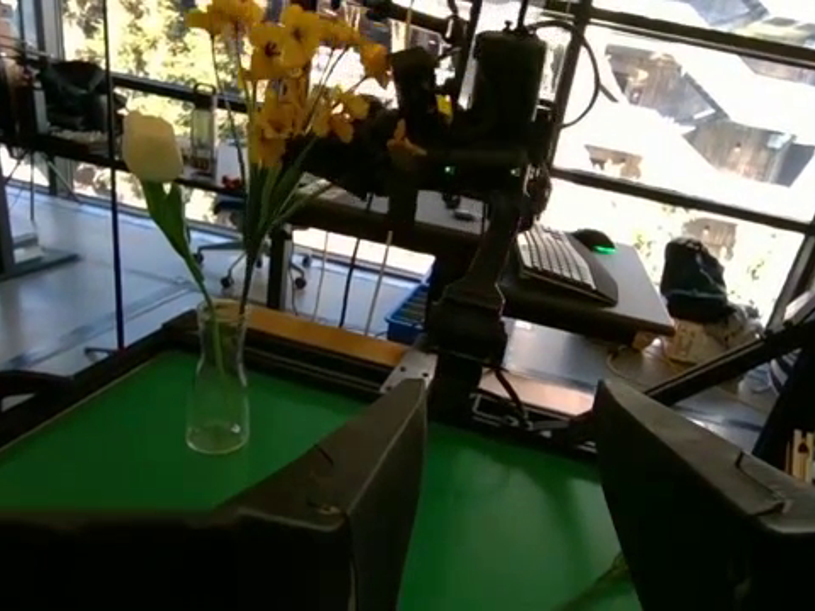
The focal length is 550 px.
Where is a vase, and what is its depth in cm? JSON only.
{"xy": [219, 414], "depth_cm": 51.1}
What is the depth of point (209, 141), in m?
1.90
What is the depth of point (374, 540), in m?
0.07
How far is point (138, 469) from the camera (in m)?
0.49
